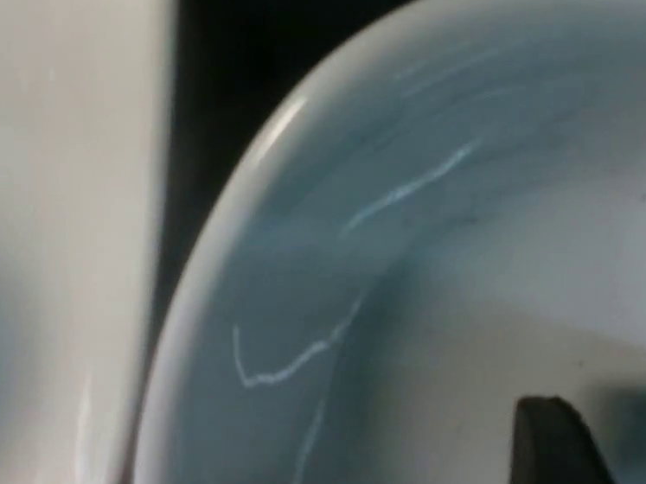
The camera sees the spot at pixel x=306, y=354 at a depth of 11.8 cm.
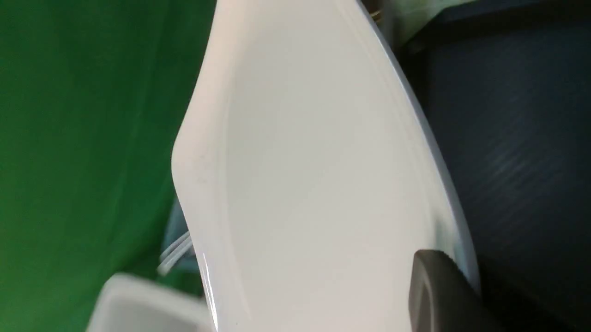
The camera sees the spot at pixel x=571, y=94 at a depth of 43.2 cm.
